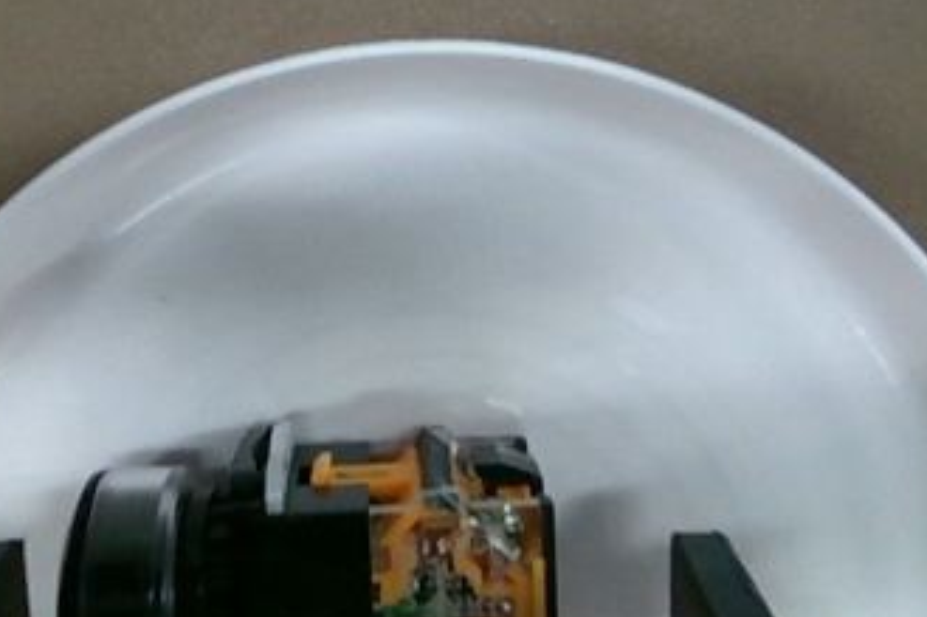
To drag the orange switch at column 316, row 604 across to the small white plate at column 443, row 223, does it go up or down in the image?
=> up
gripper needs to line up with the small white plate at column 443, row 223. which way should it move sideways, left or right?
=> right
To be horizontally centred in the wrist-camera photo, does the orange switch at column 316, row 604 need to move right or left?
=> right
